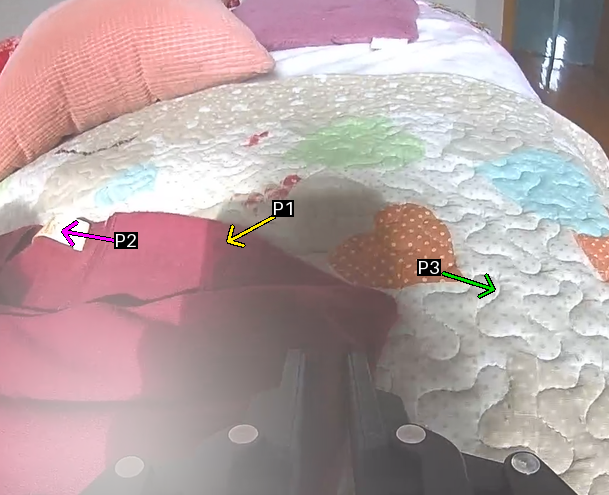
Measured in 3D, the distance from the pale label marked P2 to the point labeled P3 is 26 centimeters.
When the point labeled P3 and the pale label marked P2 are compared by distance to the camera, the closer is the point labeled P3.
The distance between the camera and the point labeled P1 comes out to 19 centimeters.
